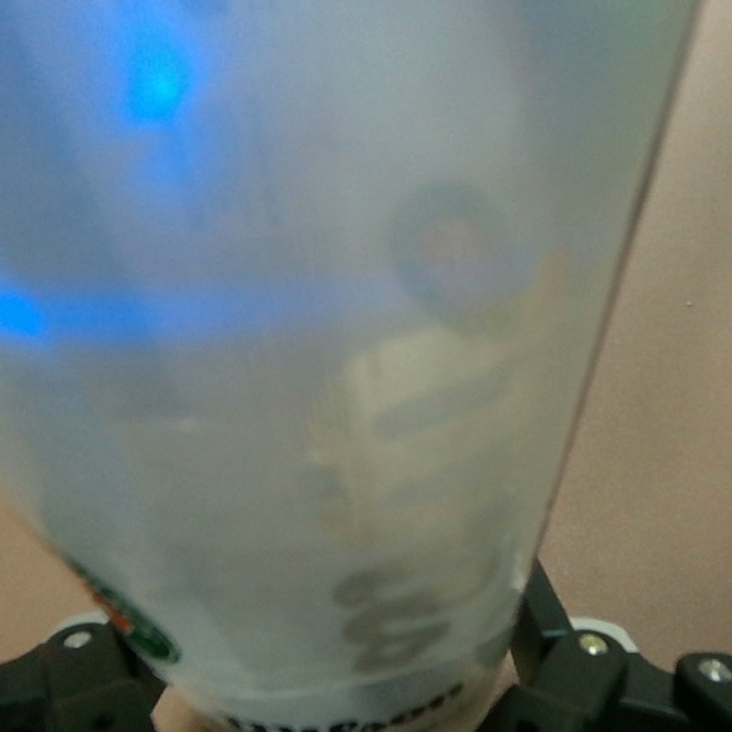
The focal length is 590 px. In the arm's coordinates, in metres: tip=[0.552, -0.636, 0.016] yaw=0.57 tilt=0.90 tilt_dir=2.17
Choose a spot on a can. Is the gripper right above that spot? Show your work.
Can: pixel (281, 351)
Spot straight below the gripper: (353, 596)
Error right in the image ≈ -0.002 m
Error up in the image ≈ -0.003 m
Image right, in the arm's axes = (cos(yaw), sin(yaw)) = (cos(0.57), sin(0.57)) = (0.842, 0.540)
Image up, in the arm's axes = (-sin(yaw), cos(yaw)) = (-0.540, 0.842)
Move = error right · image right + error up · image up = -0.002 · (0.842, 0.540) + (-0.003) · (-0.540, 0.842) = (0.000, -0.004) m
Target = tip + move = (0.552, -0.636) + (0.000, -0.004) = (0.552, -0.640) m
Distance to move = √(0.000² + (-0.004)²) = 0.004 m
Lined up (within 0.02 m)? 0.004 < 0.02, so yes
